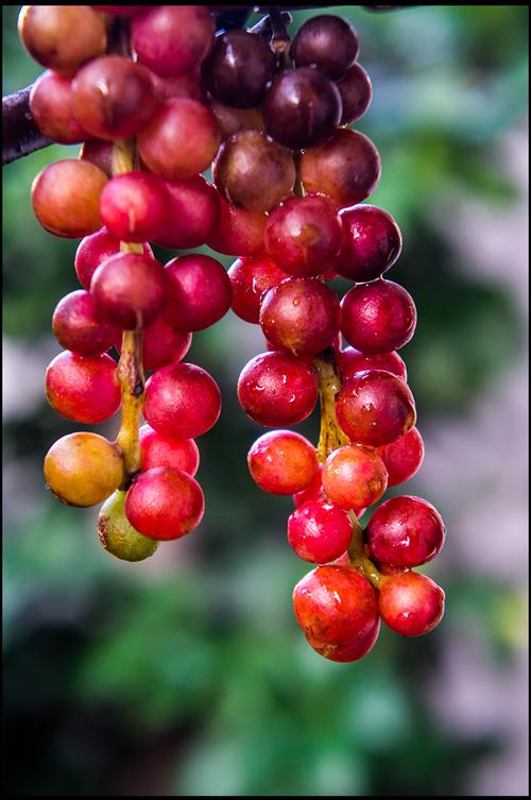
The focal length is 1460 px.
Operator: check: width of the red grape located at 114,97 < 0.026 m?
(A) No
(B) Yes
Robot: B
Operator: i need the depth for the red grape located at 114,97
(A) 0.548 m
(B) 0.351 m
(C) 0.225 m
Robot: C
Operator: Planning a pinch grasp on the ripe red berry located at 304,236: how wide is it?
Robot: 0.013 m.
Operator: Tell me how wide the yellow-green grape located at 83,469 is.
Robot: 0.013 m.
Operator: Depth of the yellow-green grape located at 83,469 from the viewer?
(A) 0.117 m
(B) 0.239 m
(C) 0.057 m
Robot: B
